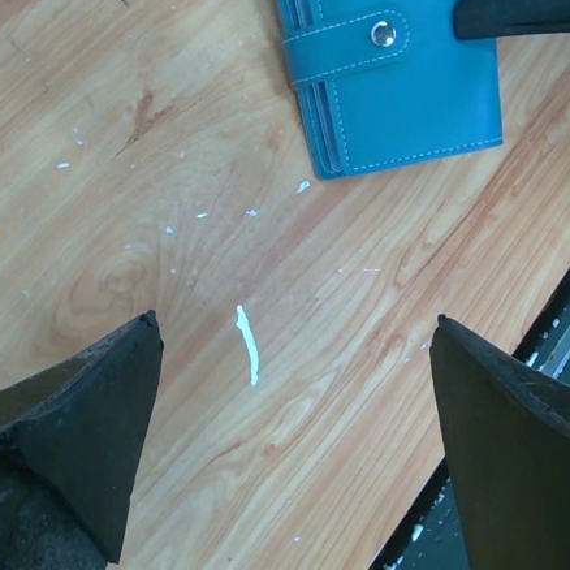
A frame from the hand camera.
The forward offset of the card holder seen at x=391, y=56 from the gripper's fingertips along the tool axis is 4.8 in.
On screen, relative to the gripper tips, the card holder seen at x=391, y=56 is higher.
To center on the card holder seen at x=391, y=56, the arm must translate right.
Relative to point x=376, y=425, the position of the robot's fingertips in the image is higher.
